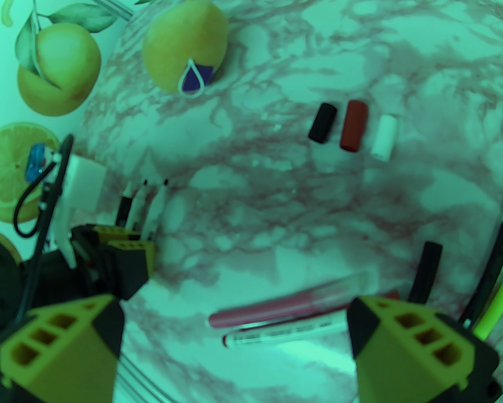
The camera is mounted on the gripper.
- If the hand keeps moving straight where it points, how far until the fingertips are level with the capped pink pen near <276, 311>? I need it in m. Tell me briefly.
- Something like 0.058 meters.
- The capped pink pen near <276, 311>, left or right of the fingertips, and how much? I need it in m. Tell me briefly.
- 0.027 meters to the right, approximately.
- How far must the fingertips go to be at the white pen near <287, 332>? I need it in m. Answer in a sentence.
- The white pen near <287, 332> is 0.096 meters away.
